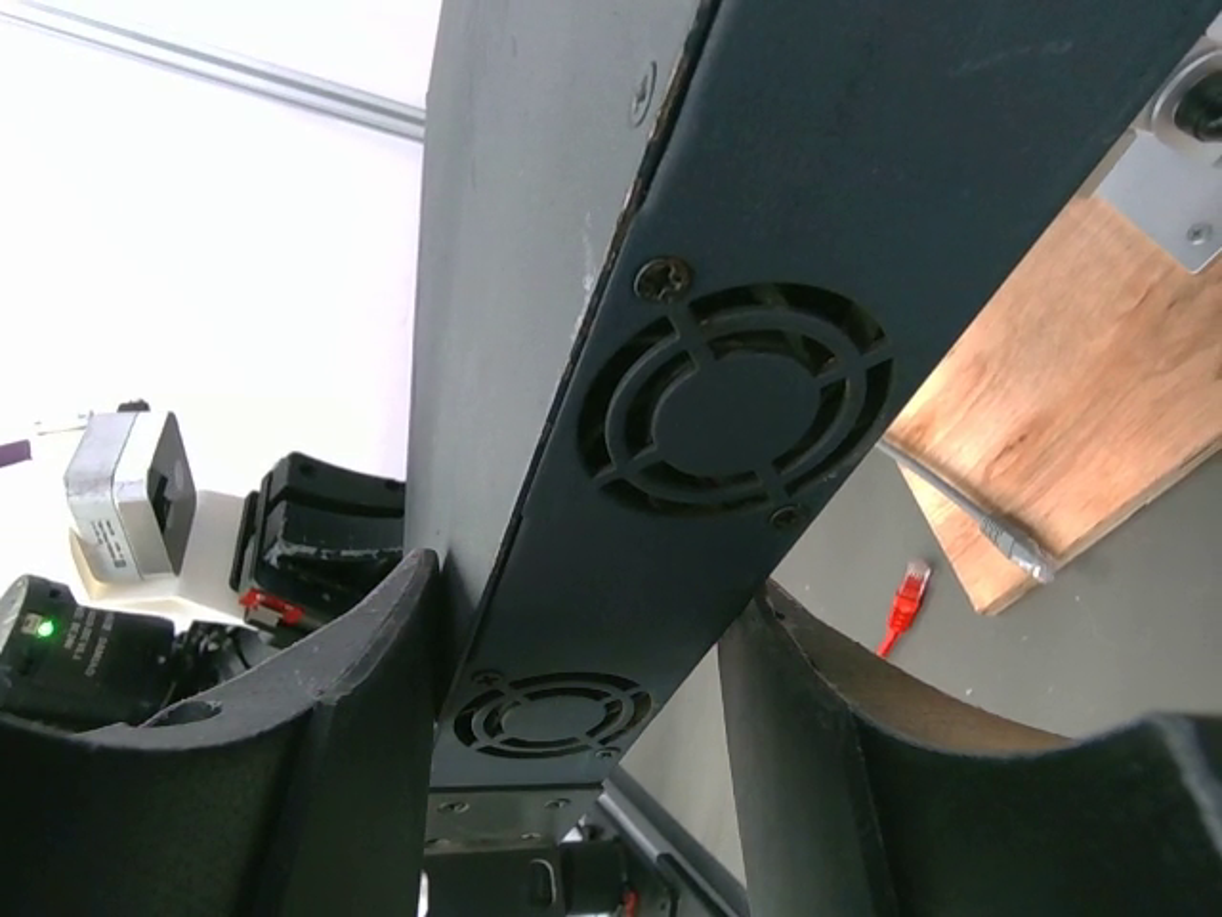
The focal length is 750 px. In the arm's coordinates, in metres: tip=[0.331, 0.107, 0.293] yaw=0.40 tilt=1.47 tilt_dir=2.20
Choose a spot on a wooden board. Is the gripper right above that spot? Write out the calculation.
Wooden board: pixel (1075, 402)
Where the gripper would land: (592, 566)
Offset right in the image ≈ -0.050 m (as if seen from straight overhead; perspective puts the point's pixel right of the landing spot)
Offset up in the image ≈ 0.132 m
Image right, in the arm's axes = (cos(yaw), sin(yaw)) = (cos(0.40), sin(0.40)) = (0.921, 0.389)
Image up, in the arm's axes = (-sin(yaw), cos(yaw)) = (-0.389, 0.921)
Move = offset right × image right + offset up × image up = -0.050 × (0.921, 0.389) + 0.132 × (-0.389, 0.921) = (-0.097, 0.102) m
Goal = tip + move = (0.331, 0.107) + (-0.097, 0.102) = (0.234, 0.209) m
Distance to move = √((-0.097)² + 0.102²) = 0.141 m
Lined up (within 0.02 m)? 0.141 ≥ 0.02, so no
